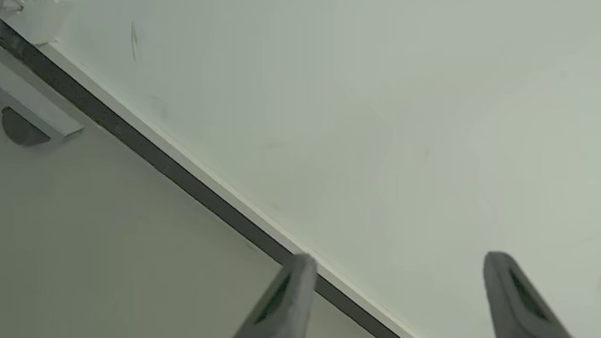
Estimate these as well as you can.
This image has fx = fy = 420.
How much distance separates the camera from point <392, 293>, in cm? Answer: 80.4cm
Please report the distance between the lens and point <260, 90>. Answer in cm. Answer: 72.5cm
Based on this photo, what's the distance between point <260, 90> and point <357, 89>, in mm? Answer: 160mm
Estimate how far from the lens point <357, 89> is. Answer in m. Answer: 0.676m
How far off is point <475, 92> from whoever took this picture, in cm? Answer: 62.3cm
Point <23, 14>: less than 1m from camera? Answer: yes
